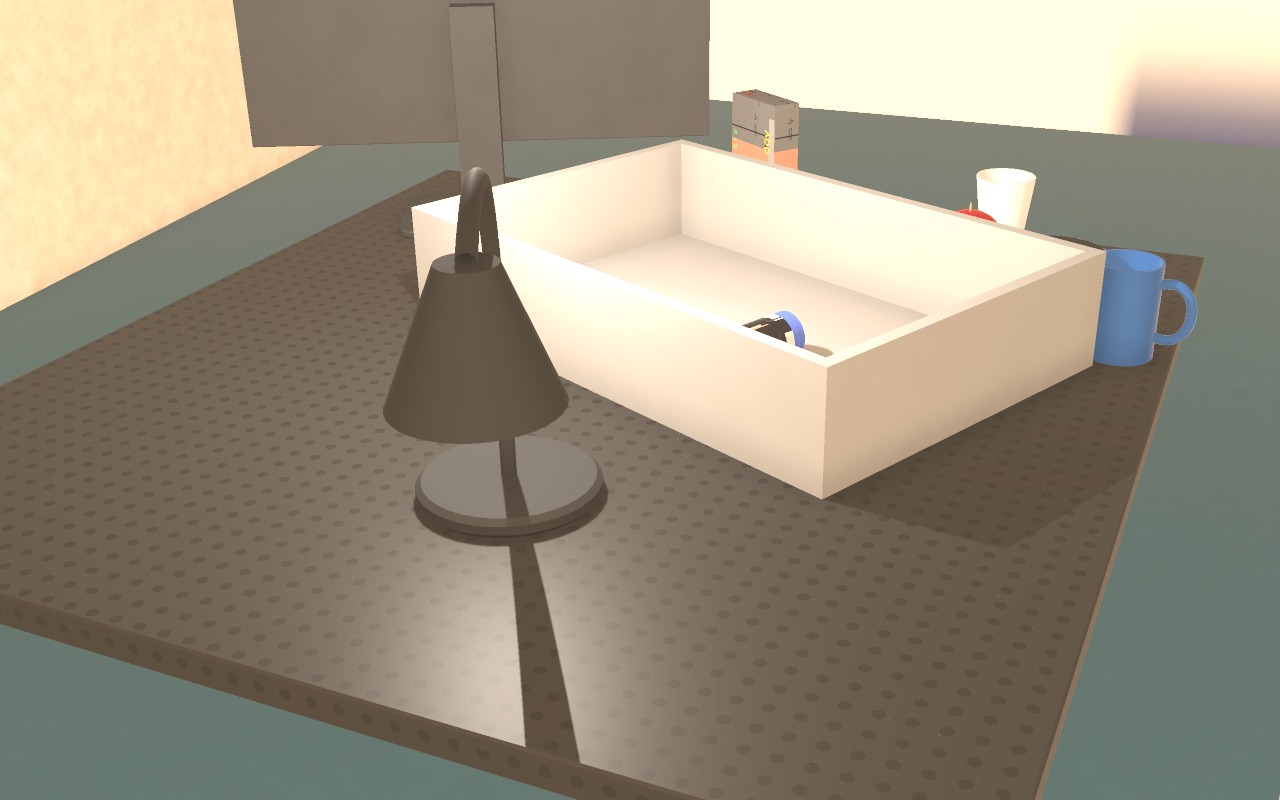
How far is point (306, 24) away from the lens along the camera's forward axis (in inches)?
70.38

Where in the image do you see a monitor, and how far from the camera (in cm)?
(472, 73), 179.2 cm

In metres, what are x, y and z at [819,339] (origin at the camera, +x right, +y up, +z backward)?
(0.188, 0.063, -1.490)

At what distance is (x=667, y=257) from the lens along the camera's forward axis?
173.4 centimetres

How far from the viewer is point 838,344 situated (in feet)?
4.846

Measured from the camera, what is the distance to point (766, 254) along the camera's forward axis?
1709mm

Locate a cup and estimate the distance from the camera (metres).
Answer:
[1005,194], 1.710 metres

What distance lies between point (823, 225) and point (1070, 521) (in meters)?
0.580

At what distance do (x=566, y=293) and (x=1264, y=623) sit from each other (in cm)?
181.6

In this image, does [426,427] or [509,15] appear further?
[509,15]

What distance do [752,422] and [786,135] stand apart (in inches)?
24.12

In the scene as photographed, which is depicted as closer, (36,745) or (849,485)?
(849,485)

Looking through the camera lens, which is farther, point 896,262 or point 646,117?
point 646,117

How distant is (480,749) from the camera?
918 millimetres

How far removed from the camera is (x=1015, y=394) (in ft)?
4.399

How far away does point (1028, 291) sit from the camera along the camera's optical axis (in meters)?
1.300

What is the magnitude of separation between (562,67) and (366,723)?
3.537 feet

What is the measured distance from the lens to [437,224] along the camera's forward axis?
1.516m

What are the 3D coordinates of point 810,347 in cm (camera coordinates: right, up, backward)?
(17.6, 5.4, -147.1)
